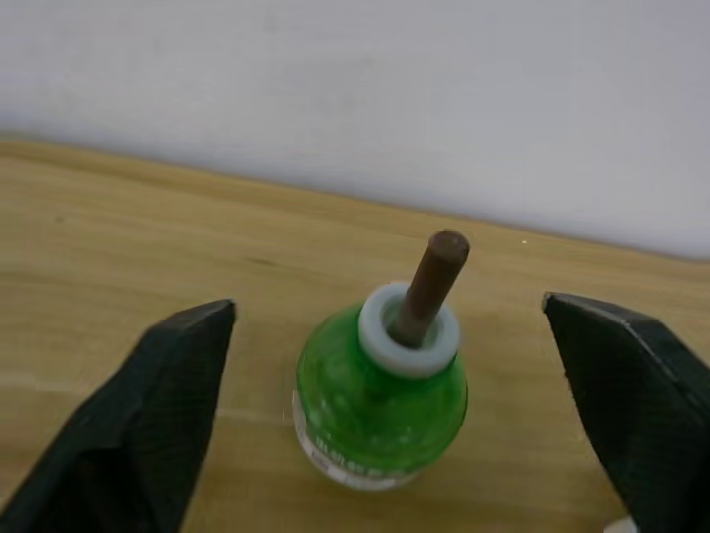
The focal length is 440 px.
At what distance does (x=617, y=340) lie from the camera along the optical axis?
7.4 cm

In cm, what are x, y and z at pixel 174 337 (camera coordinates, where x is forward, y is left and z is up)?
(7.3, 3.1, -1.2)

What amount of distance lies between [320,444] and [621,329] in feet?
0.245

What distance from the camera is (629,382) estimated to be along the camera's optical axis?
71 millimetres

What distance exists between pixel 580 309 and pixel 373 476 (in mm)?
64

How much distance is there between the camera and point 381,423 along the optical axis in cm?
10.2

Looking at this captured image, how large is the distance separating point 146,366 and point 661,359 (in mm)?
80

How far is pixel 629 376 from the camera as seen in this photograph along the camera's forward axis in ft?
0.232

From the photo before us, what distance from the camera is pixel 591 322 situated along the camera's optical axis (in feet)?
0.271

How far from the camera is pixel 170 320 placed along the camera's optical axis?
8.3 cm

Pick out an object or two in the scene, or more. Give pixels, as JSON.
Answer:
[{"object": "small green liquid bottle", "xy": [381, 410]}]

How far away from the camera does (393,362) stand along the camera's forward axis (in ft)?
0.303

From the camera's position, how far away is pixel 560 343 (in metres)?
0.096

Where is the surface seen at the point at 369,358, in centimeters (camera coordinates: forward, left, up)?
(9.6, -0.3, -2.1)
